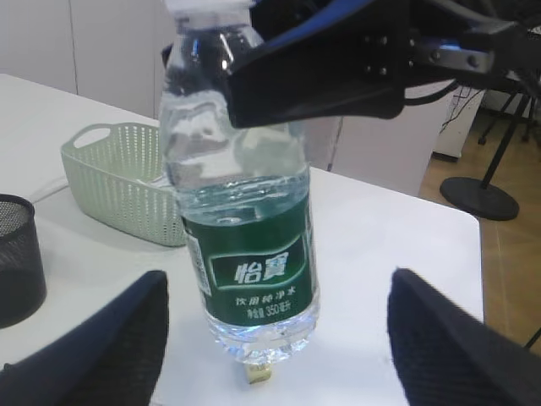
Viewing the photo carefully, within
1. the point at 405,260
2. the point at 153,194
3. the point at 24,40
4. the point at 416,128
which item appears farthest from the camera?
the point at 416,128

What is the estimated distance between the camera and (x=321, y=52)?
0.168 m

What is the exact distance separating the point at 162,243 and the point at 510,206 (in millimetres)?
2215

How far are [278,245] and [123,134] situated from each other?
1.656 ft

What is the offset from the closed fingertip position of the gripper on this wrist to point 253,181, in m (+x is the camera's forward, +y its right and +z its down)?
(0.066, -0.011, -0.035)

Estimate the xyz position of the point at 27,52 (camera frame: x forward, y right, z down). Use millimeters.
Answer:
(1129, -657, -368)

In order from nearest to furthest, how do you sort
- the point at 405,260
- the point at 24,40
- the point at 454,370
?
1. the point at 454,370
2. the point at 405,260
3. the point at 24,40

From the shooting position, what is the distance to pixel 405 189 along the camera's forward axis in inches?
73.28

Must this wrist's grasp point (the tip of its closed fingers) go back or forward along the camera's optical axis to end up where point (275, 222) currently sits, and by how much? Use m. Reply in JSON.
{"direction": "forward", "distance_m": 0.070}

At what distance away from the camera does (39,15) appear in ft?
3.684

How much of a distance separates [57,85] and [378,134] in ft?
3.929

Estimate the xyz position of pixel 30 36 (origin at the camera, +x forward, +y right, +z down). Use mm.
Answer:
(1124, -645, -408)

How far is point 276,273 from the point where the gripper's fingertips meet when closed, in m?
0.082

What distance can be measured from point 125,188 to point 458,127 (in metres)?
2.671

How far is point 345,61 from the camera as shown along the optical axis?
0.173 meters

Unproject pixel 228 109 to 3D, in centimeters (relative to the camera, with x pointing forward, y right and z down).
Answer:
(17.3, -1.8, -3.3)

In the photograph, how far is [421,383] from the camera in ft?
0.321

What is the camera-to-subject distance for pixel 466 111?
2.681m

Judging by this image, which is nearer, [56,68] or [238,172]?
[238,172]

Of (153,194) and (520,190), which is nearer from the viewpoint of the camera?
(153,194)

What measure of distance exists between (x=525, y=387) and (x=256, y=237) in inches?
5.28

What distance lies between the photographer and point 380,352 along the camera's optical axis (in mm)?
437

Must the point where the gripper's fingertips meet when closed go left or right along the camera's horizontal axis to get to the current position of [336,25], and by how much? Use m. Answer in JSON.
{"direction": "right", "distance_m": 0.023}

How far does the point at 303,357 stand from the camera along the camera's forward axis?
0.417m

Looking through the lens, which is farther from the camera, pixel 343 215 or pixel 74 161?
pixel 343 215

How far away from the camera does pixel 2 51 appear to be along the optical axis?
3.498 feet

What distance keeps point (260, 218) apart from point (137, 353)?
0.098m
